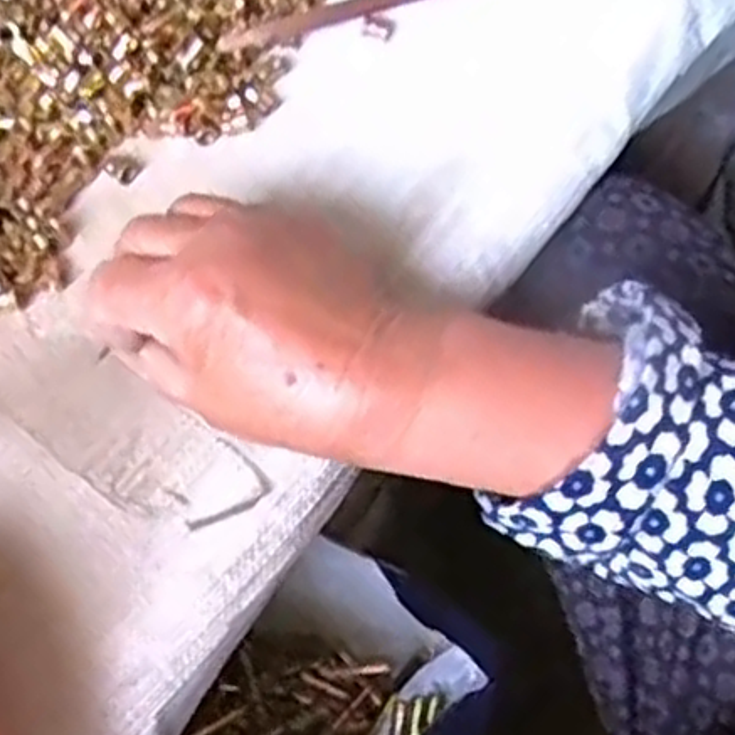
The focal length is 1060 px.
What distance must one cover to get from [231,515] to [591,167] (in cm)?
19.8

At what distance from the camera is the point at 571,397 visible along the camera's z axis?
332 mm

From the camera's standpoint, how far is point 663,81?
0.449 metres

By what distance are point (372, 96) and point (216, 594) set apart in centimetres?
21.4

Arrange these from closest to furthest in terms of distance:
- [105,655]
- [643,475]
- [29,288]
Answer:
[643,475], [105,655], [29,288]

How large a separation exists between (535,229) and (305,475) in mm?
136

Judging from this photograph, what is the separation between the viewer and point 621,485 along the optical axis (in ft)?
1.058

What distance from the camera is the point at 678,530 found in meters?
0.331

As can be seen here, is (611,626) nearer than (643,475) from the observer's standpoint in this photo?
No

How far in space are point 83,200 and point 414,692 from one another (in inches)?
11.93

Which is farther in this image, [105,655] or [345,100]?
[345,100]

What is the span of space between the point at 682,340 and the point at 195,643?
7.31 inches

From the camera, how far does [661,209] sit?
43.5 cm

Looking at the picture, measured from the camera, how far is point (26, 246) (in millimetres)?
414

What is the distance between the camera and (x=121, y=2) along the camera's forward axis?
447 mm

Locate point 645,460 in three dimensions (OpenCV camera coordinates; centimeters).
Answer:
(8.3, 2.8, 31.9)

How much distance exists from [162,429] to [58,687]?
9.5 centimetres

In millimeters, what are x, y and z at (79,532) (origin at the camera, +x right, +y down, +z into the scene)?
(-102, 58, 371)

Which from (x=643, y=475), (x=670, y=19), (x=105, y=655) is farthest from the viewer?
(x=670, y=19)

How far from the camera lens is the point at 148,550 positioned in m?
0.366

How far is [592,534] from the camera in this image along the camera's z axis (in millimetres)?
335

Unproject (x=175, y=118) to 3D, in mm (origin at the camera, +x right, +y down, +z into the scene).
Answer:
(-78, -101, 437)

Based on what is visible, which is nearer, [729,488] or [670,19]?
[729,488]
